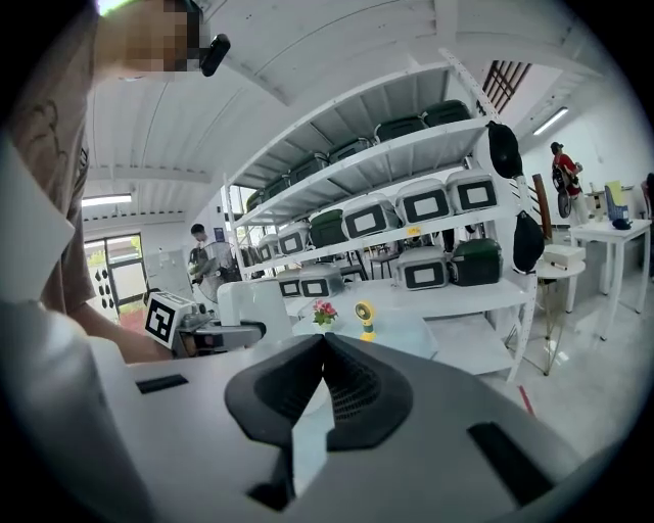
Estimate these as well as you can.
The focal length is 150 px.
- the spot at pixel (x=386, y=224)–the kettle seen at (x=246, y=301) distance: 30.9 inches
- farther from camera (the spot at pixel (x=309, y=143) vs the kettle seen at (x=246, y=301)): the spot at pixel (x=309, y=143)
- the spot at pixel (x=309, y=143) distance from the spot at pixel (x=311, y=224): 26.8 inches
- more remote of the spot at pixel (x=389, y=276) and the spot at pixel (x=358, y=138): the spot at pixel (x=389, y=276)
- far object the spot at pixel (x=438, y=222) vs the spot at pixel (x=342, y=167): the spot at pixel (x=342, y=167)
